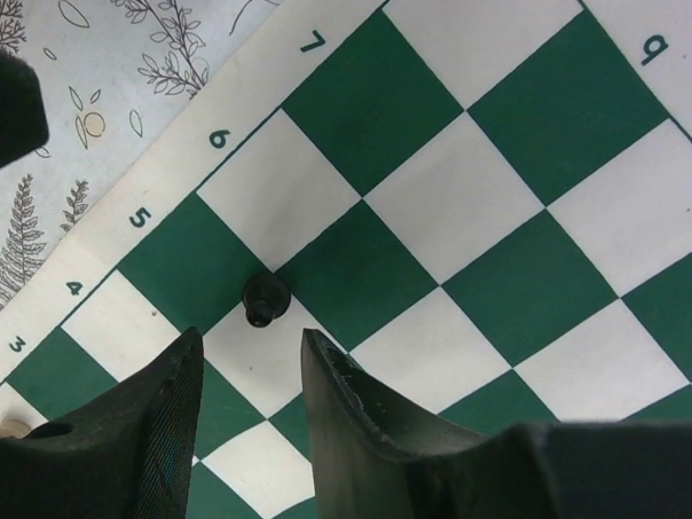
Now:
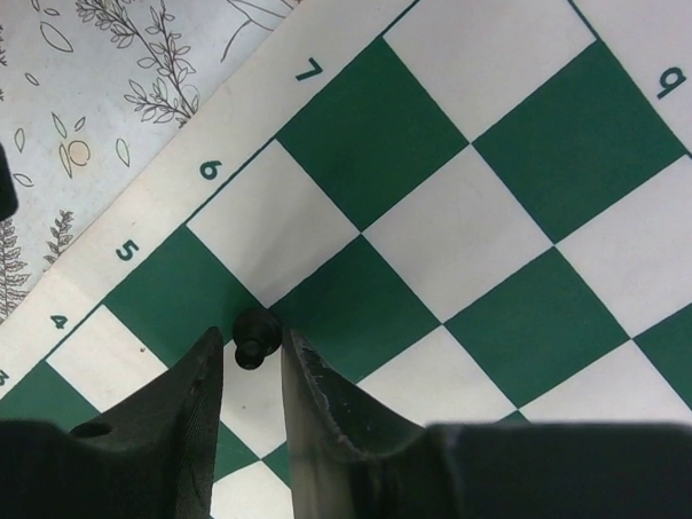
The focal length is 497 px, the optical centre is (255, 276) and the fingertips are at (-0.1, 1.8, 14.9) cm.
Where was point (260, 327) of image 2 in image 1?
[268, 290]
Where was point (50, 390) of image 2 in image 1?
[65, 355]
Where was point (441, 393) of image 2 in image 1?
[438, 352]
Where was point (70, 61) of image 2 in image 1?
[86, 36]
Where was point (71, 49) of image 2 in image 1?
[87, 25]
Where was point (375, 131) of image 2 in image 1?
[375, 99]
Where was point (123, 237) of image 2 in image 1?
[136, 205]
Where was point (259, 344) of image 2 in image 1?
[268, 304]
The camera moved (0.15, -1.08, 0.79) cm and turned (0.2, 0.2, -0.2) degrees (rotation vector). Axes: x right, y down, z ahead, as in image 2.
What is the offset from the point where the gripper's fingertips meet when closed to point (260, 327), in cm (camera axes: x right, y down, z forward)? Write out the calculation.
Match in image 1: (268, 290)
Lens distortion: small
Without the rotation = (268, 290) rotated by (-0.2, -0.2, 0.2) degrees = (266, 292)
Shift in y = 292 − 327 = -35 px
Pixels from centre = 292 − 276 = 16 px
Depth = (focal length × move down − pixels from centre × move ahead) / shift = (497 × (-1.08) − 16 × 0.79) / (-35) = (-536.76 − 12.64) / (-35) = -549.4 / (-35) = 15.7 cm
Right of the camera = (x − centre x) × depth / focal length = (260 − 255) × 15.7 / 497 = 0.2 cm
Down from the camera = (y − centre y) × depth / focal length = (327 − 276) × 15.7 / 497 = 1.6 cm
Offset = (right, down, depth) − fingertips = (0.2, 1.6, 15.7) − (-0.1, 1.8, 14.9) = (0.3, -0.2, 0.8) cm
Would the fingertips close on that exact spot? maybe
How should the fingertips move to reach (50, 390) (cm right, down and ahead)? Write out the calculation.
Match in image 1: (65, 355)
Lens distortion: small
Without the rotation = (65, 355) rotated by (-0.2, -0.2, 0.2) degrees = (63, 356)
Shift in y = 356 − 390 = -34 px
Pixels from centre = 356 − 276 = 80 px
Depth = (focal length × move down − pixels from centre × move ahead) / shift = (497 × (-1.08) − 80 × 0.79) / (-34) = (-536.76 − 63.2) / (-34) = -599.96 / (-34) = 17.6 cm
Right of the camera = (x − centre x) × depth / focal length = (50 − 255) × 17.6 / 497 = -7.3 cm
Down from the camera = (y − centre y) × depth / focal length = (390 − 276) × 17.6 / 497 = 4.0 cm
Offset = (right, down, depth) − fingertips = (-7.3, 4.0, 17.6) − (-0.1, 1.8, 14.9) = (-7.2, 2.2, 2.7) cm
Would the fingertips close on that exact spot? no
